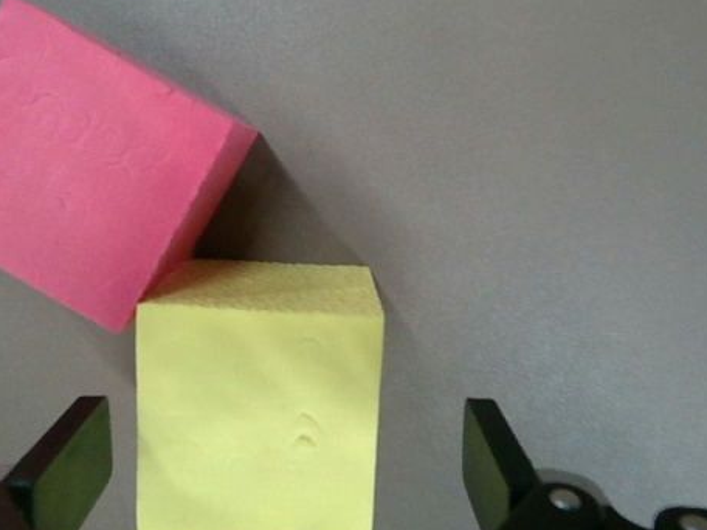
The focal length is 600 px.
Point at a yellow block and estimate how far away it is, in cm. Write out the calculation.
Position in the image: (259, 354)
Edges: (138, 398), (378, 409)
Span in the image = sqrt((378 - 138)**2 + (409 - 398)**2) = 240 px
Physical span ~ 6.0 cm
Distance = focal length * physical span / span in the image = 600 * 6.0 / 240 = 15.0 cm
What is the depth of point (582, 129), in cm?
20.0
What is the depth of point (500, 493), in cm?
11.8
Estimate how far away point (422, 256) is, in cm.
20.5
